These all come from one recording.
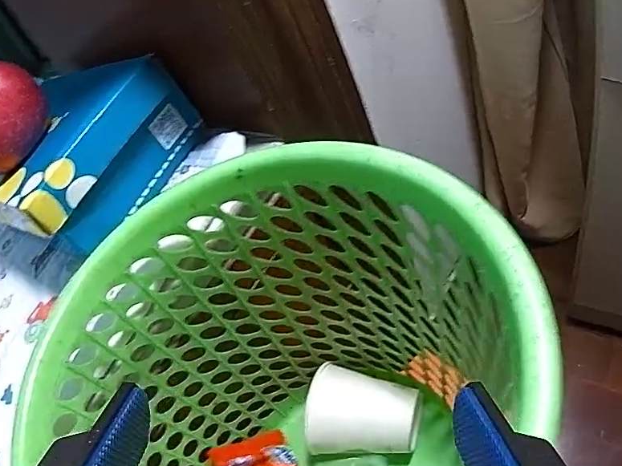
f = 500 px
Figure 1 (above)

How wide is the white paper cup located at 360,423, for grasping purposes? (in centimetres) 8.8 cm
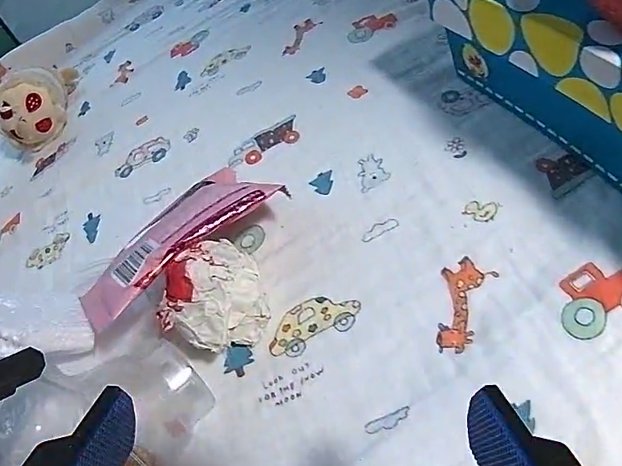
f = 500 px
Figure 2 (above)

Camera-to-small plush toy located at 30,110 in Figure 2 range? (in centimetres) 42.3 cm
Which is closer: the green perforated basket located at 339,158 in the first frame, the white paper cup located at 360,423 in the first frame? the green perforated basket
